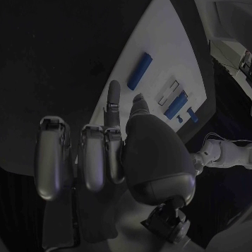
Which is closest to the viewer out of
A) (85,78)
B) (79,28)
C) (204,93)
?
(79,28)

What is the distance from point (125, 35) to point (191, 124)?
0.496 meters

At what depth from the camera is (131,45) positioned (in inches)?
4.41

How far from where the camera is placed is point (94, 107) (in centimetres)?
16.8

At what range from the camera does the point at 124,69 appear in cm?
13.4

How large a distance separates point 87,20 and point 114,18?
0.112 ft

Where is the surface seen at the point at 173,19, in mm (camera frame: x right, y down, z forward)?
(74, -128, 97)

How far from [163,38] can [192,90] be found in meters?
0.183

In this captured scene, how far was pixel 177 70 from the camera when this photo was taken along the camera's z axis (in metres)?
0.167

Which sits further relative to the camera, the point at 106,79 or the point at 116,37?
the point at 106,79

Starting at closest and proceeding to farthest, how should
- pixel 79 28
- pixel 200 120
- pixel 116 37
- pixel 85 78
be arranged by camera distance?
pixel 79 28 → pixel 116 37 → pixel 85 78 → pixel 200 120

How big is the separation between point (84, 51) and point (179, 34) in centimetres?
15.4

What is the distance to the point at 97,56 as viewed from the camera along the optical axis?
112mm

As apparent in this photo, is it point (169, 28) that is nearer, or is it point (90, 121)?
point (169, 28)

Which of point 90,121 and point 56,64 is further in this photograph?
point 90,121

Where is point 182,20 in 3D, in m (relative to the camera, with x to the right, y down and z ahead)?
(0.094, -0.136, 0.099)

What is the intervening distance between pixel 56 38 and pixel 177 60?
7.90 inches

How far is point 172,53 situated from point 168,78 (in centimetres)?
4.5

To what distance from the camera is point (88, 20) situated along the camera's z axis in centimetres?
8.0

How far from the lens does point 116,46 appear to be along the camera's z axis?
0.112 metres

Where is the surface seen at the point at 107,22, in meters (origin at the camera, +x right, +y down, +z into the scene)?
(-0.022, -0.102, 0.088)

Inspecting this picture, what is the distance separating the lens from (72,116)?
0.164 m

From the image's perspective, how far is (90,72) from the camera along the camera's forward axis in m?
0.124
